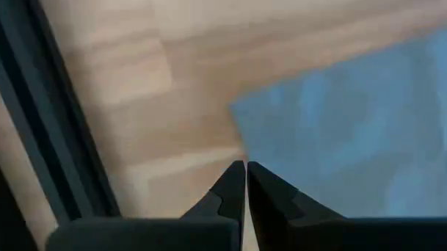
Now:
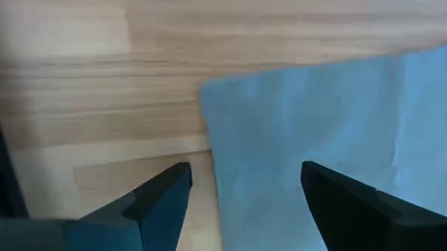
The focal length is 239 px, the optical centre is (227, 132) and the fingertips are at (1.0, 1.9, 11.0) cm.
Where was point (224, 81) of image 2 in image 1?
[249, 95]
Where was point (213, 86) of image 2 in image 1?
[240, 101]
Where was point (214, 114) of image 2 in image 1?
[246, 126]
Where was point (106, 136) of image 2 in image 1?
[167, 152]
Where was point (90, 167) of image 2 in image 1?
[159, 177]
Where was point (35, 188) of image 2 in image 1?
[125, 197]
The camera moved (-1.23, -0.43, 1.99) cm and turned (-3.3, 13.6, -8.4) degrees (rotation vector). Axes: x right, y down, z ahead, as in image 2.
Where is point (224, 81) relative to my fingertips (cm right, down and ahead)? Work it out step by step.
Match in image 1: (249, 95)
Lens distortion: small
With the camera's turn undone = (249, 95) rotated by (3.3, -13.6, 8.4) degrees = (198, 80)
Shift in x = 198 - 224 = -26 px
Pixels from centre = 198 - 227 = -29 px
Depth = (focal length * move right - pixels from centre * move ahead) / shift = (239 * (-1.23) - (-29) * 1.99) / (-26) = (-293.97 - (-57.71)) / (-26) = -236.26 / (-26) = 9.1 cm
Right of the camera = (x - centre x) * depth / focal length = (224 - 227) * 9.1 / 239 = -0.1 cm
Down from the camera = (y - centre y) * depth / focal length = (81 - 132) * 9.1 / 239 = -1.9 cm
From the fingertips = (right, down, depth) - fingertips = (-0.1, -1.9, 9.1) - (1.0, 1.9, 11.0) = (-1.1, -3.8, -1.9) cm
Between the fingers? no
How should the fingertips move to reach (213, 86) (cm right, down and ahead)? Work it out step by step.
Match in image 1: (240, 101)
Lens distortion: small
With the camera's turn undone = (240, 101) rotated by (3.3, -13.6, 8.4) degrees = (188, 84)
Shift in x = 188 - 213 = -25 px
Pixels from centre = 188 - 227 = -39 px
Depth = (focal length * move right - pixels from centre * move ahead) / shift = (239 * (-1.23) - (-39) * 1.99) / (-25) = (-293.97 - (-77.61)) / (-25) = -216.36 / (-25) = 8.7 cm
Right of the camera = (x - centre x) * depth / focal length = (213 - 227) * 8.7 / 239 = -0.5 cm
Down from the camera = (y - centre y) * depth / focal length = (86 - 132) * 8.7 / 239 = -1.7 cm
From the fingertips = (right, down, depth) - fingertips = (-0.5, -1.7, 8.7) - (1.0, 1.9, 11.0) = (-1.5, -3.6, -2.3) cm
Between the fingers? no
